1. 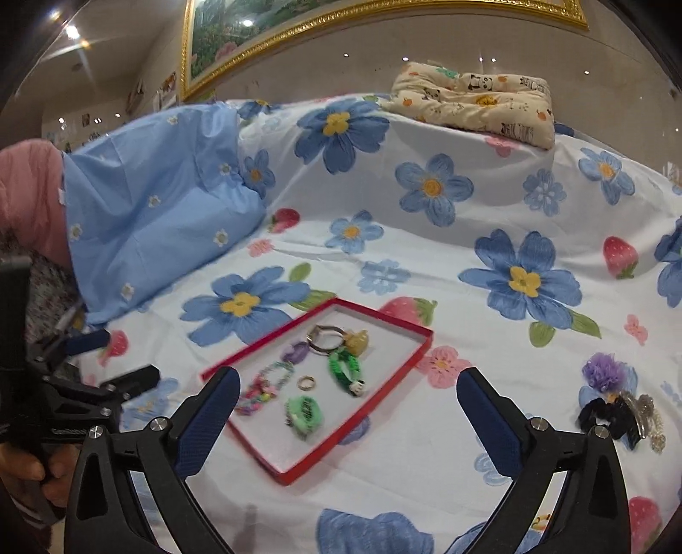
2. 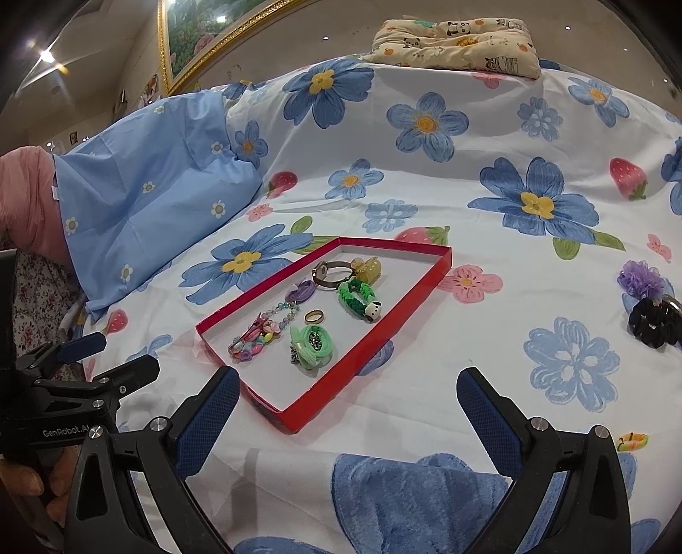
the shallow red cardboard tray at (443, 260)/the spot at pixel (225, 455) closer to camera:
The spot at pixel (225, 455)
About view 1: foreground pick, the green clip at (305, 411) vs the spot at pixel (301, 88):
The green clip at (305, 411)
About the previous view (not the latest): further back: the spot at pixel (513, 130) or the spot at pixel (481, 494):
The spot at pixel (513, 130)
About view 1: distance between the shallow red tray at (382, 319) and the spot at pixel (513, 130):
20.4 inches
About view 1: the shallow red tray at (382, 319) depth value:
17.1 inches
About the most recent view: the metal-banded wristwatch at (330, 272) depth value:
15.4 inches
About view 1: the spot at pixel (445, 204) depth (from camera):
21.2 inches
